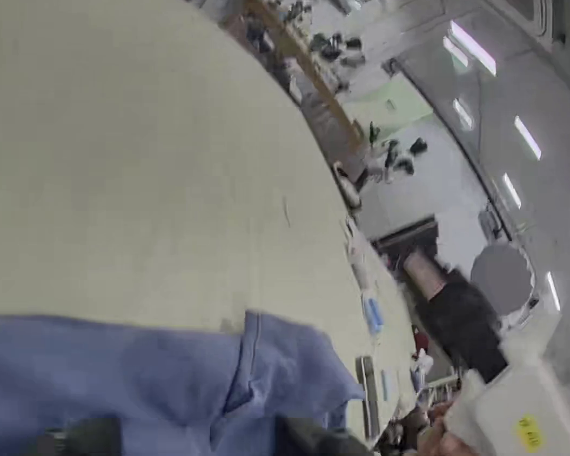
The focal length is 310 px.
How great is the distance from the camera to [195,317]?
22.5 cm

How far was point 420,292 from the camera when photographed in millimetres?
239

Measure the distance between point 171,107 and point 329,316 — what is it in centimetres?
39.3

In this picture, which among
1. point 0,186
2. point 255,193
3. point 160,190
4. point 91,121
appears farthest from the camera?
point 255,193

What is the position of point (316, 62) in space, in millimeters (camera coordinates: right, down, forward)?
(582, -2386, 4172)

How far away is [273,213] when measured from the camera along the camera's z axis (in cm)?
45.5

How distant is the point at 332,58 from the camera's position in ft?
13.29

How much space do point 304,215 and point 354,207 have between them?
389.8cm

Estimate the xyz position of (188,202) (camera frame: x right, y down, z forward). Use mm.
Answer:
(-89, -26, 280)

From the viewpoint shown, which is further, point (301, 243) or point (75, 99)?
point (301, 243)

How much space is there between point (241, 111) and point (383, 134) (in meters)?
4.83

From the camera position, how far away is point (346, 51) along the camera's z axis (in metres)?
4.07

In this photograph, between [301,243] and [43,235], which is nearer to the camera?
[43,235]

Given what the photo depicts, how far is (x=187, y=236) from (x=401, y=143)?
475.9 cm

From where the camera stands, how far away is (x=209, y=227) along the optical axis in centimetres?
29.4

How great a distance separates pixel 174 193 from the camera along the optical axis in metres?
0.27

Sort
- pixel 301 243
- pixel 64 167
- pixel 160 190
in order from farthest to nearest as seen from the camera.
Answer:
pixel 301 243, pixel 160 190, pixel 64 167

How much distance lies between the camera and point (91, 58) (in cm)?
23.8

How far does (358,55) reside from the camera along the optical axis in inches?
241.90

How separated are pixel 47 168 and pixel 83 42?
18.3cm

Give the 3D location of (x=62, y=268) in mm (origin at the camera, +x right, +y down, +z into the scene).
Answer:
(-124, 20, 141)

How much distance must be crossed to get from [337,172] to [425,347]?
2.46 m

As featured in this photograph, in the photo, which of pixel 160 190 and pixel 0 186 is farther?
pixel 160 190
